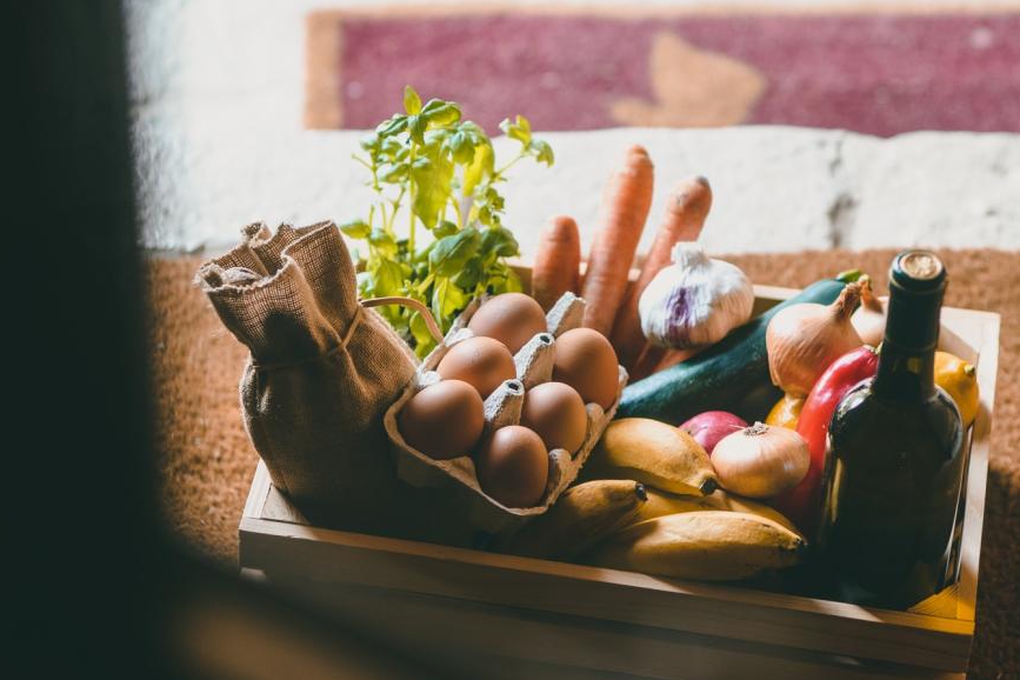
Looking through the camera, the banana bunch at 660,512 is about 1196 mm away.
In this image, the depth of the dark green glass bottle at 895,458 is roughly 1101 mm.
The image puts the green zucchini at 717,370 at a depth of 1318 mm.
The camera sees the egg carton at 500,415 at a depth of 1169 mm.
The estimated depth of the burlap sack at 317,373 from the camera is 1131 mm.
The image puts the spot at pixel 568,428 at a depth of 1186 mm.
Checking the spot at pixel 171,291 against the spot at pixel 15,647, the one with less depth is the spot at pixel 15,647.
